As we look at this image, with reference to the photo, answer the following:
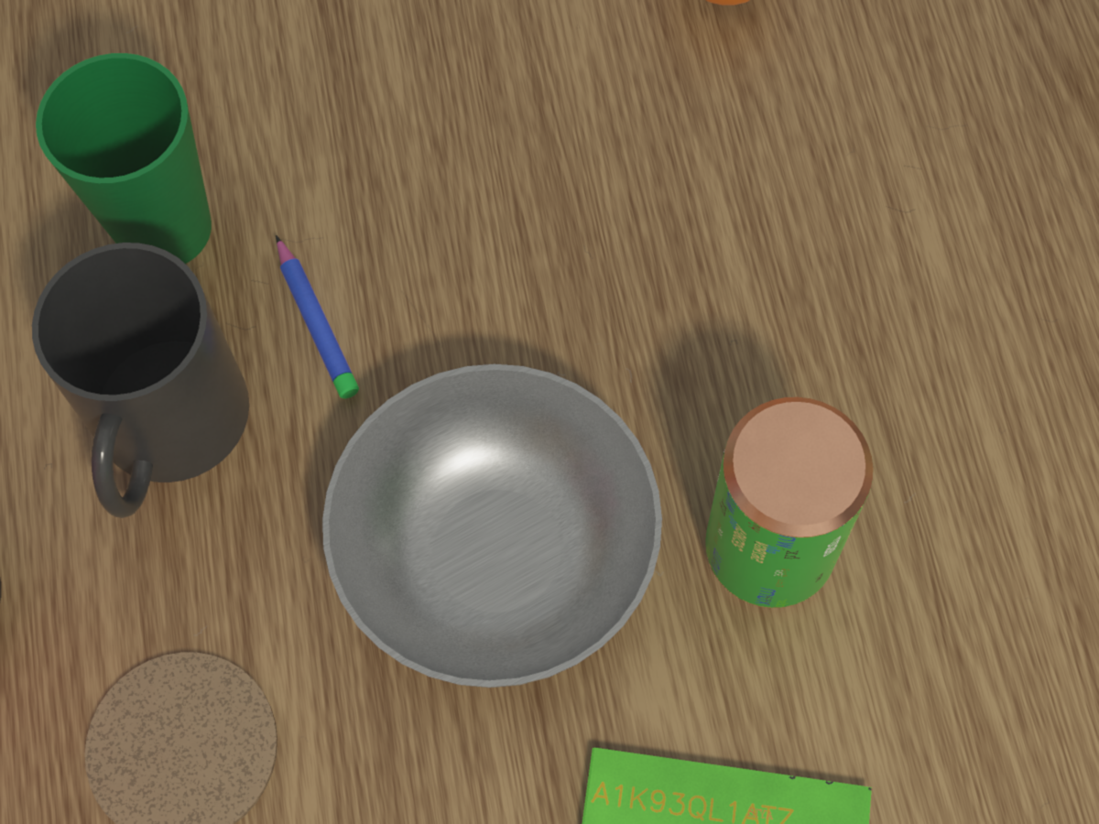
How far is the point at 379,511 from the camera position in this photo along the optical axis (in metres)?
0.85

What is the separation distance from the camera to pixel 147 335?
0.89 meters

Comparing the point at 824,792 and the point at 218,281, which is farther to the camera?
the point at 218,281

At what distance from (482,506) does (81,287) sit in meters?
0.23

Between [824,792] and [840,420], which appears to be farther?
[824,792]

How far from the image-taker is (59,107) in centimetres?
84.1

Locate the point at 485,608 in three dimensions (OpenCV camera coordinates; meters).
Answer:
(-0.032, 0.098, 0.842)

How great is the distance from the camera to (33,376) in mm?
898

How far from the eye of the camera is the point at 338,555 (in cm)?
81.4

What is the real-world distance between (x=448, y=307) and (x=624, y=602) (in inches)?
7.87

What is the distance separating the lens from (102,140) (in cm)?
88.3

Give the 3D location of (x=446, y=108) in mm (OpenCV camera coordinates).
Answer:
(-58, -172, 957)

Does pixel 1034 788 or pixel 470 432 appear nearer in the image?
pixel 1034 788

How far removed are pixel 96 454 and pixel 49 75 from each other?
0.29 meters

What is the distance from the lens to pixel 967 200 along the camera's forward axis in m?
0.93

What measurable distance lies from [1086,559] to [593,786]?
0.27 m

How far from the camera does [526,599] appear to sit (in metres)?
0.84
